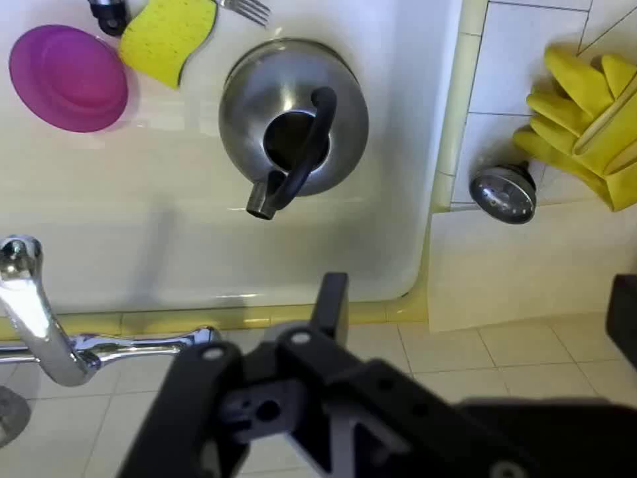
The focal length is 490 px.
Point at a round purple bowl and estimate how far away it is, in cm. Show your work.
Pixel: (69, 79)
Opposite edges: (47, 122), (90, 35)
Apparent span = sqrt((90 - 47)**2 + (122 - 35)**2) = 97 px
True span ~ 12.1 cm
Distance = focal length * true span / apparent span = 490 * 12.1 / 97 = 61.1 cm
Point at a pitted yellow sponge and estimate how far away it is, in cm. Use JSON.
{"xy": [165, 40], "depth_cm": 57.7}
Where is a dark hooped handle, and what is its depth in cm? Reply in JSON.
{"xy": [312, 146], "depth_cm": 47.0}
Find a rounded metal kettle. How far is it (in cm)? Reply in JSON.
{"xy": [277, 93], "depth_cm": 55.9}
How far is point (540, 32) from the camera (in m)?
0.492
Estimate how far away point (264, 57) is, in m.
0.574
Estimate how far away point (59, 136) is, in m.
0.629
